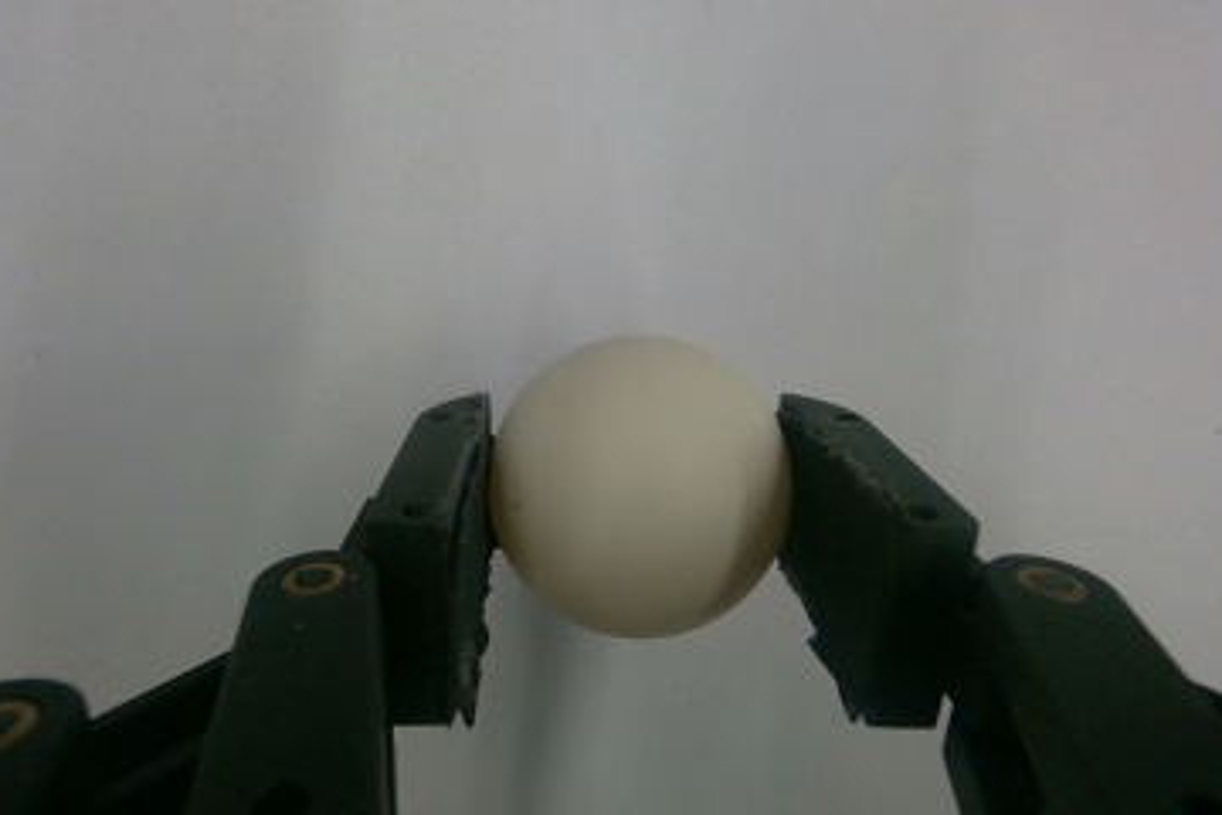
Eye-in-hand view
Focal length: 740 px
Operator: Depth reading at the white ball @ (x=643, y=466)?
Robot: 0.075 metres
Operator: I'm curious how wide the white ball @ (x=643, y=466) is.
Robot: 0.033 metres
